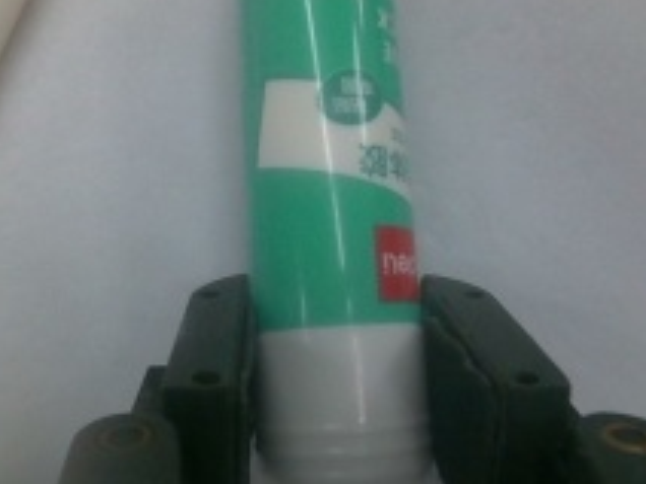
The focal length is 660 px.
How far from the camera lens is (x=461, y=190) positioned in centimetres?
11.7

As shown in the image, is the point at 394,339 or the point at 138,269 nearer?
the point at 394,339

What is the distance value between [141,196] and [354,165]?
0.158 feet

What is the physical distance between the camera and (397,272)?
0.080 metres

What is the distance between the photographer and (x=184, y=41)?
11.8cm

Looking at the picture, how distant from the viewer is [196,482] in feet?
0.218

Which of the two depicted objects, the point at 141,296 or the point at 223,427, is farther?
the point at 141,296

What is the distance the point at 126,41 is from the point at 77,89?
1.2 cm

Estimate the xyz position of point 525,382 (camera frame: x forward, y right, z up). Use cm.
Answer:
(6.9, 2.1, -1.5)

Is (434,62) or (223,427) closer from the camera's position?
(223,427)

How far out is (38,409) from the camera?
106mm

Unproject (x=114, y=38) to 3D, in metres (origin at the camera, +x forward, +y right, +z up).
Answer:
(0.117, -0.037, 0.036)

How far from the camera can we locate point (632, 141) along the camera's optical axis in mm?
120

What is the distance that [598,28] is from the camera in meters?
0.123

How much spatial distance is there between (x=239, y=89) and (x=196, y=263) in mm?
31

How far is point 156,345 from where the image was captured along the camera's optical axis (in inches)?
4.29

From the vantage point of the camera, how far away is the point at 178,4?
4.67 inches

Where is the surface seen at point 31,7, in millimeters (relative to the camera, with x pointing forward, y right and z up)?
(117, -52, 42)

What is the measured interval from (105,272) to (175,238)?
0.043ft

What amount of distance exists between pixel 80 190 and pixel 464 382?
0.074 meters
